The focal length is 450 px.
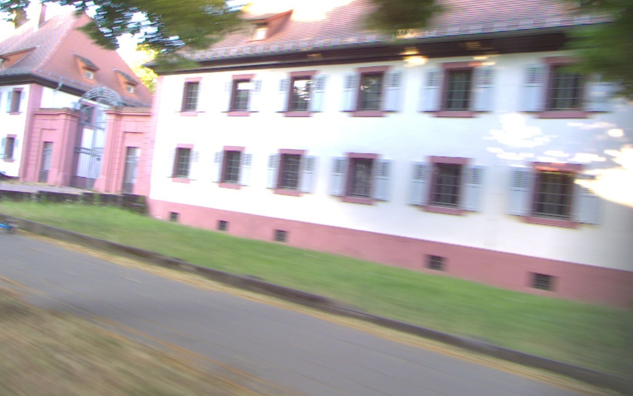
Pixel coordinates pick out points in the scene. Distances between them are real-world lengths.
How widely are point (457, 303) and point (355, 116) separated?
9.68m

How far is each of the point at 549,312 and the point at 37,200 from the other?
57.9 ft

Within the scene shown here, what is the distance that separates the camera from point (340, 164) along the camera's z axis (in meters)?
16.4

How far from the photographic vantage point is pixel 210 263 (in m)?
8.63

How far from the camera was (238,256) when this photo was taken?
1040cm

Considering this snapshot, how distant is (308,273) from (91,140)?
28153 millimetres

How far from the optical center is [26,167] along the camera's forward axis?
28.4 metres

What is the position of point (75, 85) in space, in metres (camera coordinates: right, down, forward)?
(-15.90, -7.14, 30.20)

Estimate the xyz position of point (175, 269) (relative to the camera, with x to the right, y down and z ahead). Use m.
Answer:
(-2.39, 1.17, 7.68)

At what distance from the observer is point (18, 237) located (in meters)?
9.16

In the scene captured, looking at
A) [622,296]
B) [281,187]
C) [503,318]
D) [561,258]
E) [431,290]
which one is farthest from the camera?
[281,187]

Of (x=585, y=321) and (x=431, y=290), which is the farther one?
(x=431, y=290)

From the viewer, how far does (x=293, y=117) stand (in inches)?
701

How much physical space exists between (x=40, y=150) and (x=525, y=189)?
1087 inches

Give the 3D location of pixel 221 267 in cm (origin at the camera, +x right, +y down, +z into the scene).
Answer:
(-177, 124, 842)

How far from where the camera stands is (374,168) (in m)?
18.3

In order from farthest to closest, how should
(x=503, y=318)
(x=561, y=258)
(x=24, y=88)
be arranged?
(x=24, y=88) > (x=561, y=258) > (x=503, y=318)

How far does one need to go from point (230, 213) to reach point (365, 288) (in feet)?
38.1

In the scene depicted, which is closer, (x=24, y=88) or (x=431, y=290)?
(x=431, y=290)

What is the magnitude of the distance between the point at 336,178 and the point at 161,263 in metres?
9.46

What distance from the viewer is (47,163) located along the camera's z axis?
28.4 metres

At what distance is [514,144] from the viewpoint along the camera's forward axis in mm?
13442

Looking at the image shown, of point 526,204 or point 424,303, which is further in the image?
point 526,204
